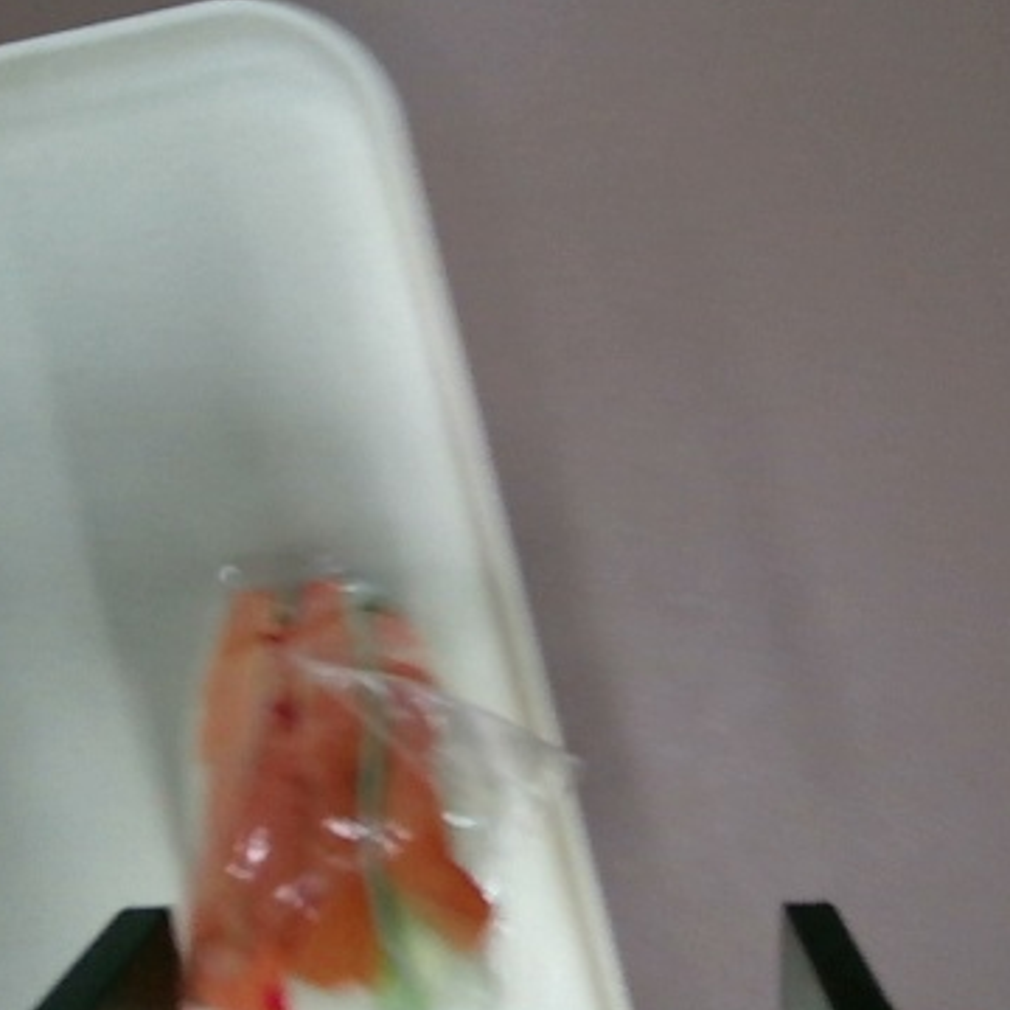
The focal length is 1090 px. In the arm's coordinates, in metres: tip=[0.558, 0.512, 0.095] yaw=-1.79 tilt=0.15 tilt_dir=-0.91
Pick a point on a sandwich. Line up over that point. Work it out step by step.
Sandwich: pixel (338, 885)
Where the gripper would land: (485, 873)
Offset right in the image ~ -0.023 m
Offset up in the image ~ 0.002 m
Image right, in the arm's axes = (cos(yaw), sin(yaw)) = (cos(-1.79), sin(-1.79)) = (-0.217, -0.976)
Image up, in the arm's axes = (-sin(yaw), cos(yaw)) = (0.976, -0.217)
Move = offset right * image right + offset up * image up = -0.023 * (-0.217, -0.976) + 0.002 * (0.976, -0.217) = (0.007, 0.022) m
New position = tip + move = (0.558, 0.512) + (0.007, 0.022) = (0.565, 0.534) m
Distance to move = sqrt(0.007**2 + 0.022**2) = 0.023 m
Lined up before moving (within 0.02 m)? 0.023 >= 0.02, so no
